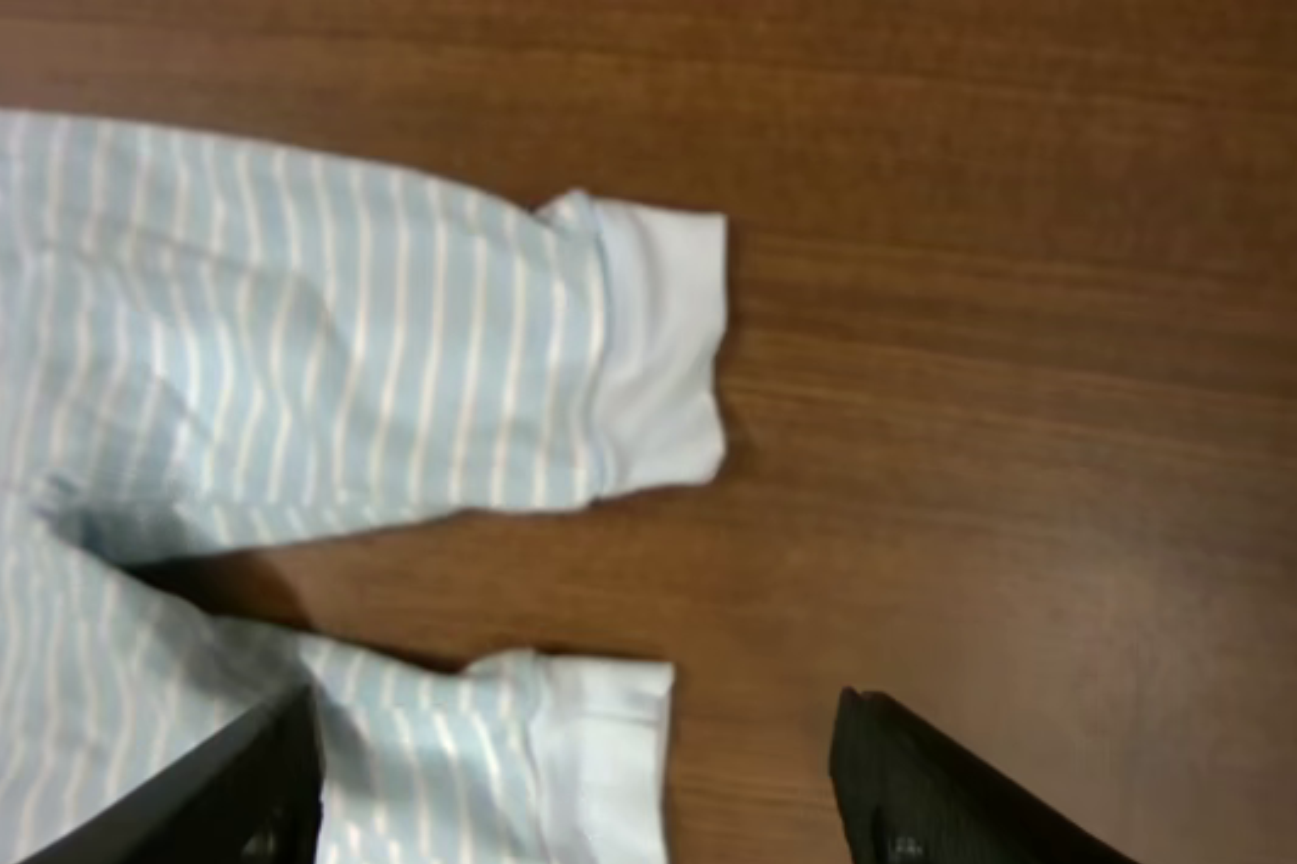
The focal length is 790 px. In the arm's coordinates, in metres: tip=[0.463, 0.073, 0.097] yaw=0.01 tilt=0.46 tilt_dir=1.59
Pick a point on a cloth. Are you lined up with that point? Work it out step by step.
Cloth: at (200, 341)
Where the gripper would land: (600, 585)
Error right in the picture ~ -0.104 m
Error up in the picture ~ 0.062 m
Picture right, in the arm's axes = (cos(yaw), sin(yaw)) = (cos(0.01), sin(0.01)) = (1.000, 0.010)
Picture up, in the arm's axes = (-sin(yaw), cos(yaw)) = (-0.010, 1.000)
Move = error right * picture right + error up * picture up = -0.104 * (1.000, 0.010) + 0.062 * (-0.010, 1.000) = (-0.105, 0.061) m
New position = tip + move = (0.463, 0.073) + (-0.105, 0.061) = (0.358, 0.134) m
Distance to move = sqrt((-0.105)**2 + 0.061**2) = 0.121 m
Lined up (within 0.02 m)? 0.121 >= 0.02, so no
